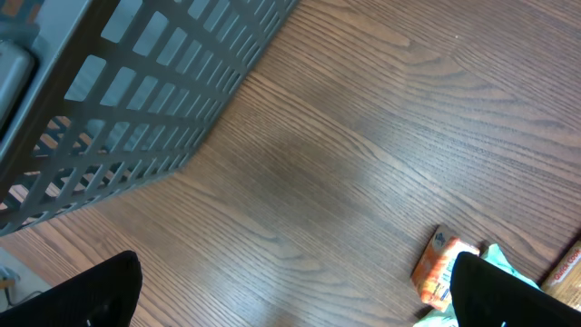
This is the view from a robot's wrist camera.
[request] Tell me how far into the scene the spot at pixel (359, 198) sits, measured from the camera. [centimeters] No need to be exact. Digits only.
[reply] 36
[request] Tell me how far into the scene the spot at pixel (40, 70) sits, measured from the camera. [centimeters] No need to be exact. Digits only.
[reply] 12
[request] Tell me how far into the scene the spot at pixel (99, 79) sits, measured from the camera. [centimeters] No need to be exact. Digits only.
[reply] 15
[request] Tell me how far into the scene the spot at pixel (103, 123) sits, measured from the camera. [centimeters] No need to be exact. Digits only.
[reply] 19
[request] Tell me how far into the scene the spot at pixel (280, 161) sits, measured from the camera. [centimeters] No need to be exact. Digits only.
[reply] 37
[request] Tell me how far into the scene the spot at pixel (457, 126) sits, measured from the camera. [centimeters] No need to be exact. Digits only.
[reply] 33
